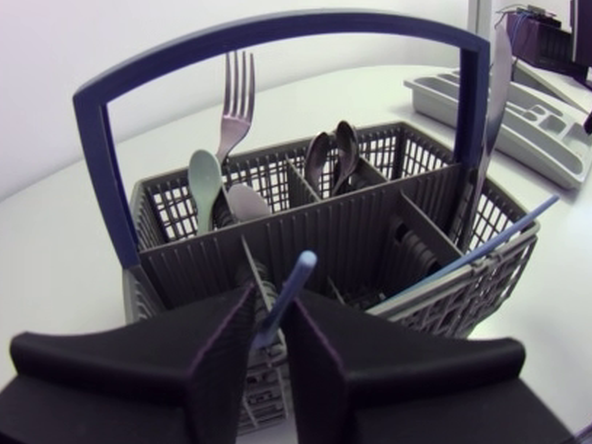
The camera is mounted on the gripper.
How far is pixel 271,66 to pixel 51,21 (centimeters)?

47.3 cm

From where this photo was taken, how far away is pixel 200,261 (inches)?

6.7 in

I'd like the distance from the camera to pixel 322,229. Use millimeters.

194 mm

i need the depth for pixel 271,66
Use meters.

0.679 m

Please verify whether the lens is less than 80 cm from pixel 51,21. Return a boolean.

true

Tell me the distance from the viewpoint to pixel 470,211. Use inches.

8.1 in

